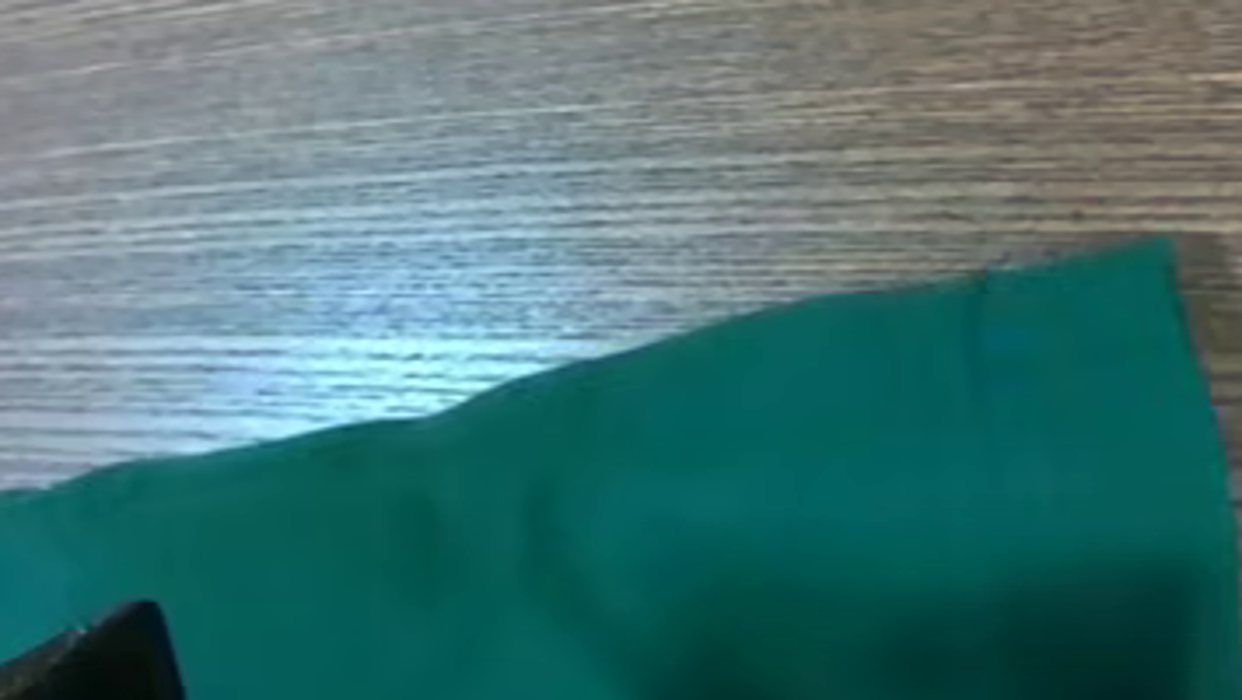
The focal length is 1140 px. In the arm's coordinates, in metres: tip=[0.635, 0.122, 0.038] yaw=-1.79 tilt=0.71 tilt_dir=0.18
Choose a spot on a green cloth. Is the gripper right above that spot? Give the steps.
Green cloth: at (757, 607)
Spot straight below the gripper: (864, 617)
Gap right in the picture ≈ -0.013 m
Gap up in the picture ≈ 0.000 m
Picture right, in the arm's axes = (cos(yaw), sin(yaw)) = (cos(-1.79), sin(-1.79)) = (-0.217, -0.976)
Picture up, in the arm's axes = (-sin(yaw), cos(yaw)) = (0.976, -0.217)
Move = gap right × picture right + gap up × picture up = -0.013 × (-0.217, -0.976) + 0.000 × (0.976, -0.217) = (0.003, 0.013) m
Goal = tip + move = (0.635, 0.122) + (0.003, 0.013) = (0.638, 0.135) m
Distance to move = √(0.003² + 0.013²) = 0.013 m
Lined up (within 0.02 m)? 0.013 < 0.02, so yes
